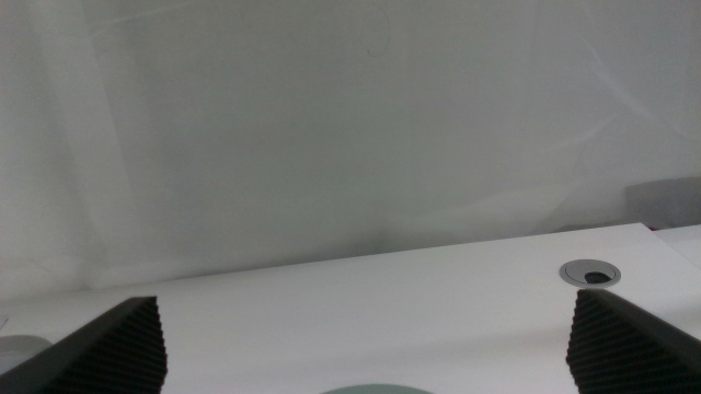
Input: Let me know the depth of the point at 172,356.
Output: 0.473m
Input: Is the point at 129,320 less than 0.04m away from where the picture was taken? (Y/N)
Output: N
